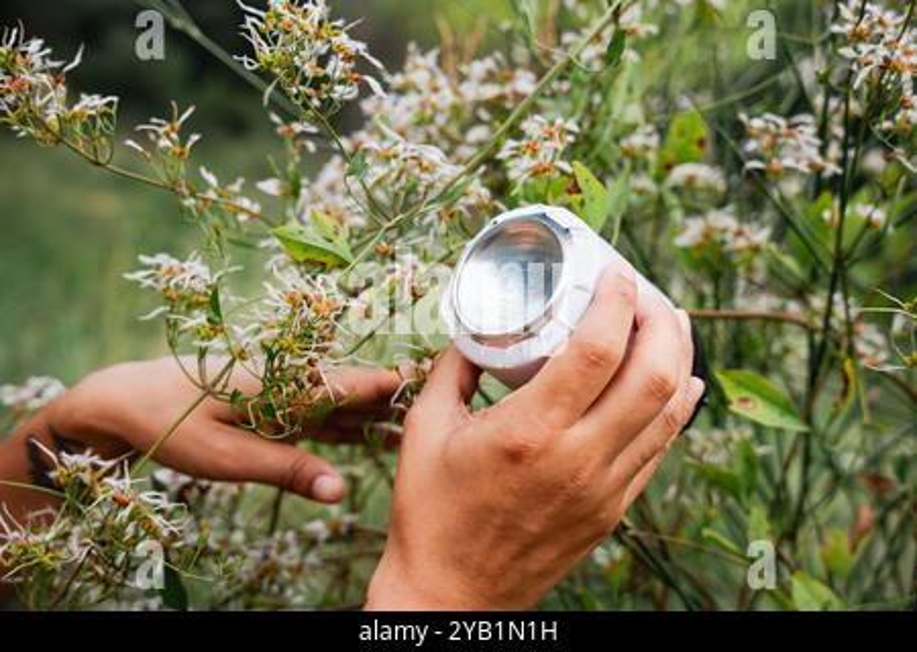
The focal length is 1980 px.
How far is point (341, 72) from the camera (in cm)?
75.5
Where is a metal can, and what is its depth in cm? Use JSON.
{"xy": [524, 290], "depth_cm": 74.3}
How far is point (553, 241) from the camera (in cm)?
73.8
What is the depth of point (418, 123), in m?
0.947
